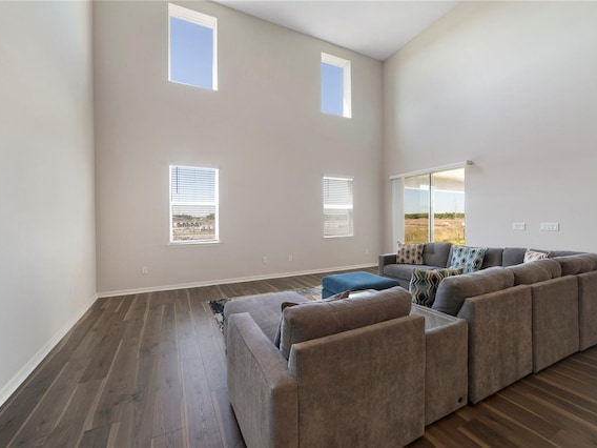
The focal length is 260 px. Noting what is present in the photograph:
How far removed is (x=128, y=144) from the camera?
4497 mm

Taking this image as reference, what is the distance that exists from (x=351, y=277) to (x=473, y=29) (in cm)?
531

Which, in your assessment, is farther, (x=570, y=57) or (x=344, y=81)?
(x=344, y=81)

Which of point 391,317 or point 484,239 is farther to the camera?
point 484,239

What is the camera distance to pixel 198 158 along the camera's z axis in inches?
195

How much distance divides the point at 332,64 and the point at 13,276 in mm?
7020

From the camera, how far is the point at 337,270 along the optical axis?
6161 millimetres

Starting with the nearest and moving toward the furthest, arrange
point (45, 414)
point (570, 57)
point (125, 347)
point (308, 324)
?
point (308, 324)
point (45, 414)
point (125, 347)
point (570, 57)

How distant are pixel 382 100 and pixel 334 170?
259cm

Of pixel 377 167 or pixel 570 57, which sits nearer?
pixel 570 57

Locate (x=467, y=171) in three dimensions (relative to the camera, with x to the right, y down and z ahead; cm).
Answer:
(331, -102, 508)

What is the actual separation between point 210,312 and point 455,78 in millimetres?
6291

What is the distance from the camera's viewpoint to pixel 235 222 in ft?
17.3

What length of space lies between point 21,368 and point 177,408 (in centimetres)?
144

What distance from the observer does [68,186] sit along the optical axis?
3211 mm

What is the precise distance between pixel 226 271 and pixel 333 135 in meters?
4.01

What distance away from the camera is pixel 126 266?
449 cm

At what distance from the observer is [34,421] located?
170 cm

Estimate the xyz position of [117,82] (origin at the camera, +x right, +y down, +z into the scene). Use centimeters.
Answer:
(-300, -235, 443)

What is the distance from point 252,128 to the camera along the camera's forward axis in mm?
5423

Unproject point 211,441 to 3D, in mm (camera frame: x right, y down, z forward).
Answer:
(-492, 1240, 1514)

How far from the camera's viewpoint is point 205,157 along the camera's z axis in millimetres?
5004

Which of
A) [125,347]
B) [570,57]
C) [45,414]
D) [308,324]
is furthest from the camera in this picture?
[570,57]
